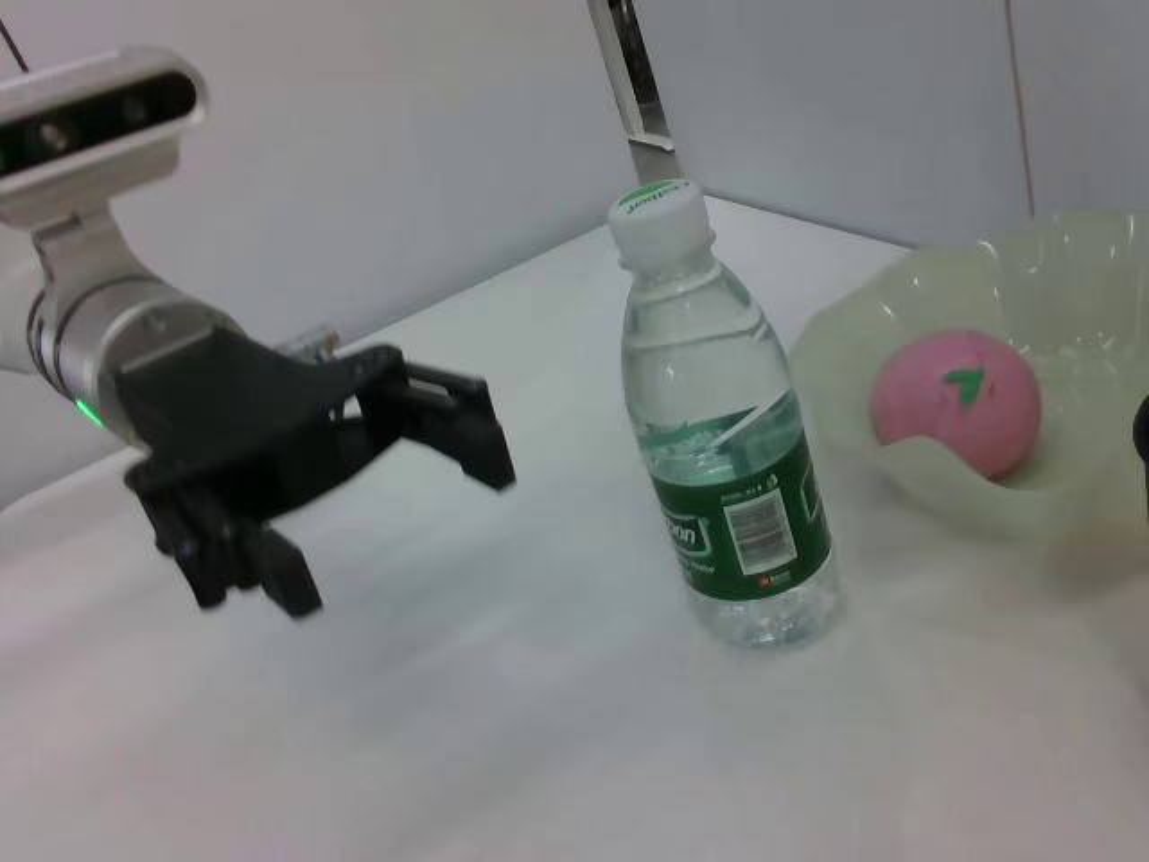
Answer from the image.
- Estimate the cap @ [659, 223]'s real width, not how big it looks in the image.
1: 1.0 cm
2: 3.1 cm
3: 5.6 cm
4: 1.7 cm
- 2
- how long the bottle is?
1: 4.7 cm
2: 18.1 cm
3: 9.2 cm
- 2
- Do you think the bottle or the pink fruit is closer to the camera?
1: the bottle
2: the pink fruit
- 1
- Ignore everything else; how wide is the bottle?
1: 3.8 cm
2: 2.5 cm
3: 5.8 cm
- 3
